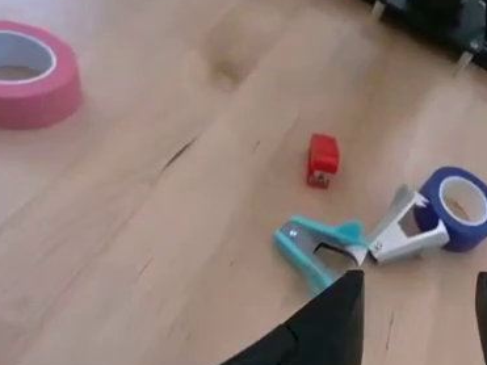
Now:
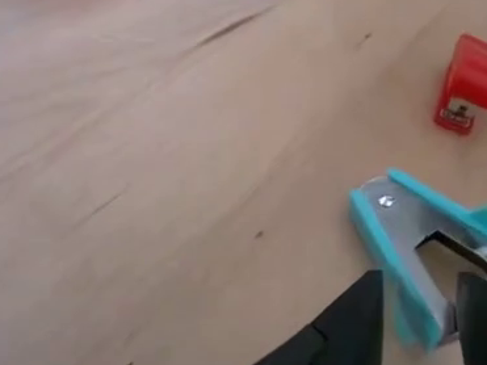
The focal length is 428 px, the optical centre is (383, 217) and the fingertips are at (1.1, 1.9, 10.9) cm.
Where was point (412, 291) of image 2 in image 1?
[320, 275]
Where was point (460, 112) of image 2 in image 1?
[320, 177]
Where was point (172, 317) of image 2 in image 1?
[200, 313]
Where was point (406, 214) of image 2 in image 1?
[305, 237]
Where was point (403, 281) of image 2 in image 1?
[314, 272]
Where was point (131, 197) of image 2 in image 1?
[159, 259]
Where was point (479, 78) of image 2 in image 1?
[327, 159]
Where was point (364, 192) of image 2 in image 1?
[281, 231]
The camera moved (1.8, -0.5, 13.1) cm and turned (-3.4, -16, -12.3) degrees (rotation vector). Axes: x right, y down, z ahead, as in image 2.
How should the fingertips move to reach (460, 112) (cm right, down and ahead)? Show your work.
In image 1: (320, 177)
Lens distortion: small
Corrected for the turn = (320, 177) rotated by (3.4, 16, 12.3) degrees = (452, 151)
Shift in y = 151 − 112 = 39 px
Pixels from centre = 151 − 217 = -66 px
Depth = (focal length × move down − pixels from centre × move ahead) ÷ shift = (428 × (-0.5) − (-66) × 13.1) ÷ 39 = (-214 − (-864.6)) ÷ 39 = 650.6 ÷ 39 = 16.7 cm
Right of the camera = (x − centre x) × depth ÷ focal length = (460 − 383) × 16.7 ÷ 428 = 3.0 cm
Down from the camera = (y − centre y) × depth ÷ focal length = (112 − 217) × 16.7 ÷ 428 = -4.1 cm
Offset = (right, down, depth) − fingertips = (3.0, -4.1, 16.7) − (1.1, 1.9, 10.9) = (1.9, -6.0, 5.8) cm
Is that point where the fingertips would close? no
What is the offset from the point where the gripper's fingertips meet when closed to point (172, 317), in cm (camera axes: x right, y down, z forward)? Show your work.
In image 1: (200, 313)
Lens distortion: small
Corrected for the turn = (200, 313) rotated by (3.4, 16, 12.3) degrees = (318, 255)
Shift in x = 318 − 172 = 146 px
Pixels from centre = 318 − 383 = -65 px
Depth = (focal length × move right − pixels from centre × move ahead) ÷ shift = (428 × 1.8 − (-65) × 13.1) ÷ 146 = (770.4 − (-851.5)) ÷ 146 = 1621.9 ÷ 146 = 11.1 cm
Right of the camera = (x − centre x) × depth ÷ focal length = (172 − 383) × 11.1 ÷ 428 = -5.5 cm
Down from the camera = (y − centre y) × depth ÷ focal length = (317 − 217) × 11.1 ÷ 428 = 2.6 cm
Offset = (right, down, depth) − fingertips = (-5.5, 2.6, 11.1) − (1.1, 1.9, 10.9) = (-6.6, 0.7, 0.2) cm
Is that point where the fingertips would close? no
